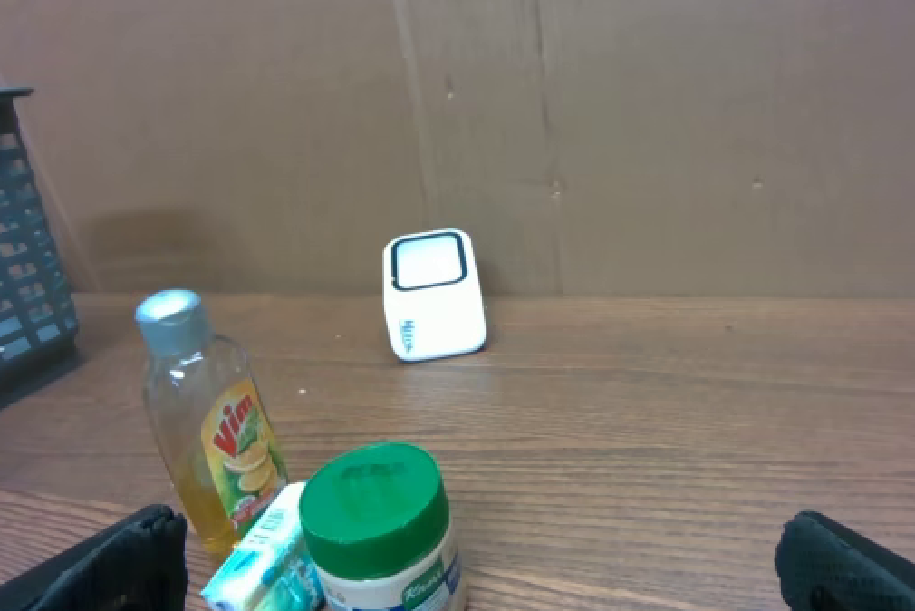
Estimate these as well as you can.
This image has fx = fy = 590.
Aligning the TCP with the yellow bottle near column 202, row 397 requires a shift to the left.
The distance between the lens and the container near column 374, row 504 is 25.7 centimetres.
The left/right gap between the gripper fingers and the container near column 374, row 504 measures 5.6 centimetres left.
